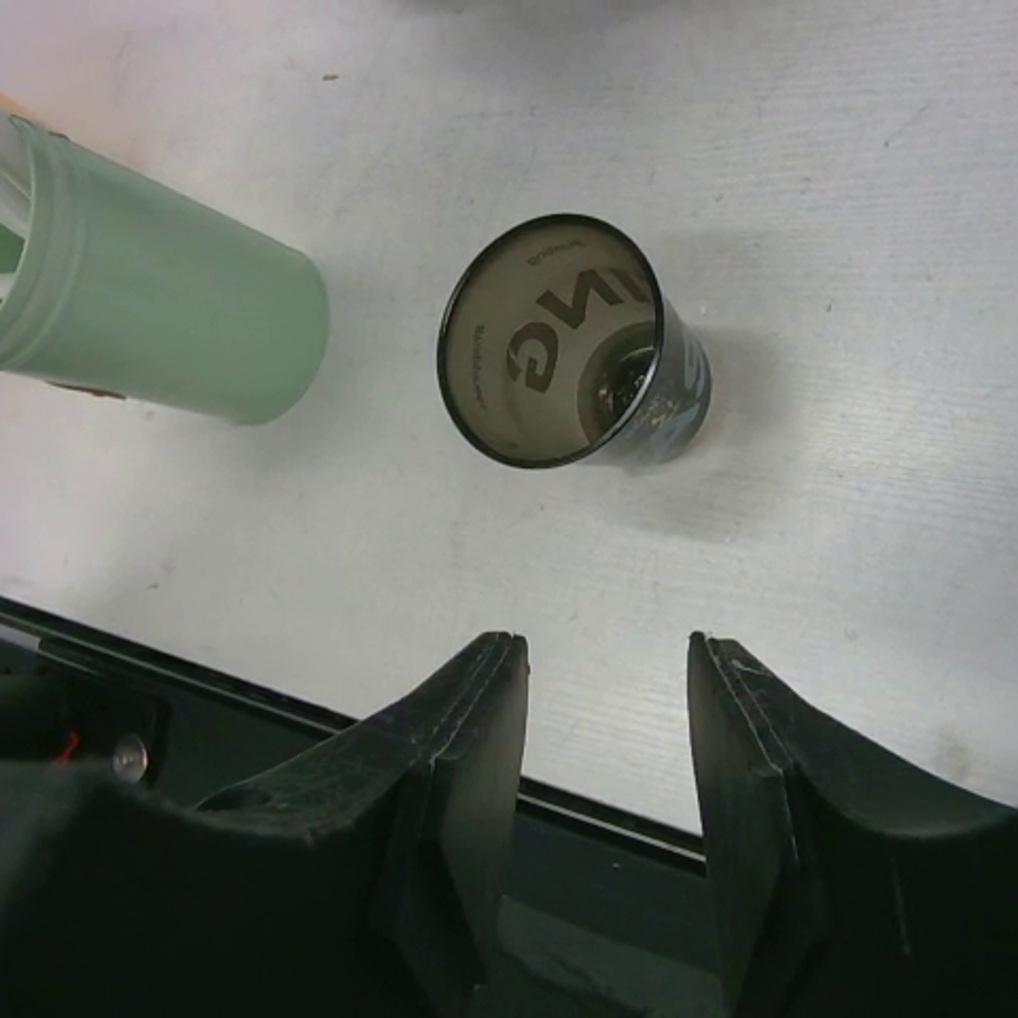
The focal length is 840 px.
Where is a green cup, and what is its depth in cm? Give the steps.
Pixel: (143, 295)
Endpoints: (23, 251), (326, 342)
Apparent size = √((326 - 23)² + (342 - 251)²) = 316 px
Physical size ≈ 14.9 cm
Depth = focal length · physical size / apparent size = 840 · 14.9 / 316 = 39.6 cm
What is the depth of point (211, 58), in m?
0.520
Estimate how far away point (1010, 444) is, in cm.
30.3
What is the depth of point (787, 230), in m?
0.347
